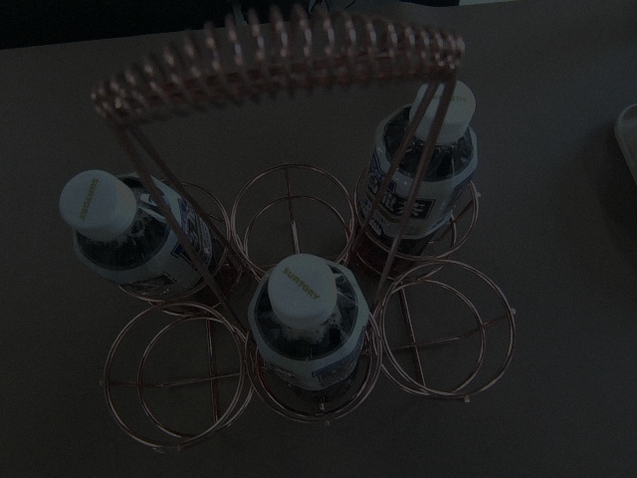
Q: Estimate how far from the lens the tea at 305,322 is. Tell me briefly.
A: I'd estimate 23.0 centimeters.
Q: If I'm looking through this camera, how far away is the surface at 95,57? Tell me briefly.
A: Depth: 49.5 centimeters.
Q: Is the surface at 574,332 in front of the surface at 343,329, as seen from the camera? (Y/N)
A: N
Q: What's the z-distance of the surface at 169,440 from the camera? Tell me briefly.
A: Its depth is about 37.9 centimeters.
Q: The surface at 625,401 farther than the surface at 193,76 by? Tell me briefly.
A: 27.2 centimeters.
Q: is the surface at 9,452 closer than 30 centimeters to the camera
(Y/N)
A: N
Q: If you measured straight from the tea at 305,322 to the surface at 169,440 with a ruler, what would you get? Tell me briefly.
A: ~22.5 centimeters
